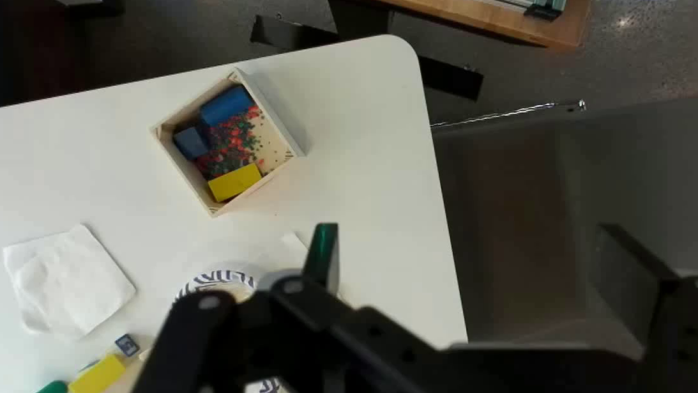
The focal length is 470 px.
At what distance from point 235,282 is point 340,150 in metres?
0.23

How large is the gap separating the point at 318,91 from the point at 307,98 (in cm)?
1.8

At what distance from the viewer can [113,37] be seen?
1.46 m

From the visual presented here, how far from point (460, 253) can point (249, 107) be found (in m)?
0.58

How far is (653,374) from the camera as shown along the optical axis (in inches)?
2.95

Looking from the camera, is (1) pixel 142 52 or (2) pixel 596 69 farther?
(1) pixel 142 52

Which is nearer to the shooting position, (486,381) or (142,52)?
(486,381)

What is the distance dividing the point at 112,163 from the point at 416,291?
0.45 meters

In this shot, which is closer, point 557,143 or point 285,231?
point 285,231

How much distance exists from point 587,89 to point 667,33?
271 mm

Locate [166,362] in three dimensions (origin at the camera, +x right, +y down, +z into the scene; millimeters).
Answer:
(-35, 32, 91)

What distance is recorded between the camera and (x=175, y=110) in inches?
22.73

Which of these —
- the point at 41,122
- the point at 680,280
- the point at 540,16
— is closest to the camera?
the point at 680,280

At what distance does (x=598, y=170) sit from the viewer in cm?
93.8

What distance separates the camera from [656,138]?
0.86 m

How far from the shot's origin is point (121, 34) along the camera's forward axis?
4.775 ft

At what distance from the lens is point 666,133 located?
2.775 feet

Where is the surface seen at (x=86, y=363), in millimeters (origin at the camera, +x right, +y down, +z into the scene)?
(-362, 232, 670)

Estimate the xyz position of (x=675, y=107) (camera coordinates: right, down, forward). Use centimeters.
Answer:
(60.0, -16.5, 83.2)

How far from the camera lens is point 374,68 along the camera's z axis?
24.46 inches

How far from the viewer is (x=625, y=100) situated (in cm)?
132.6

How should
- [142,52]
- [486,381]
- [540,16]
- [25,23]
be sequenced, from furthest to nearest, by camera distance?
[142,52]
[25,23]
[540,16]
[486,381]

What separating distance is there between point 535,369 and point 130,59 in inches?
63.15
